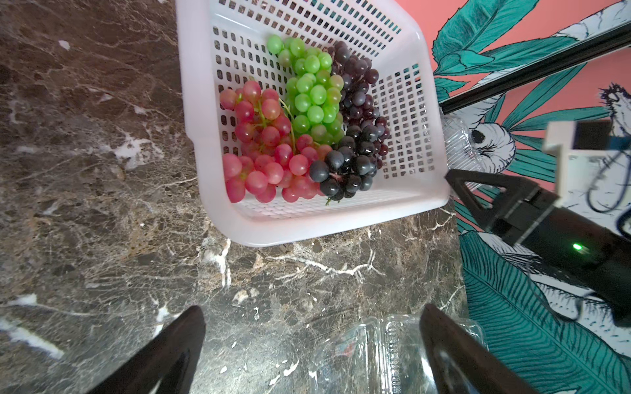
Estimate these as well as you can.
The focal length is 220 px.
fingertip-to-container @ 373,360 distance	12 in
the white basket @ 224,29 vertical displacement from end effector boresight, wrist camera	Up: 5 in
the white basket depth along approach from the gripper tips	9 in
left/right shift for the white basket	Left: 4 in
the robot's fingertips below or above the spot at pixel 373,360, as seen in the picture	Above
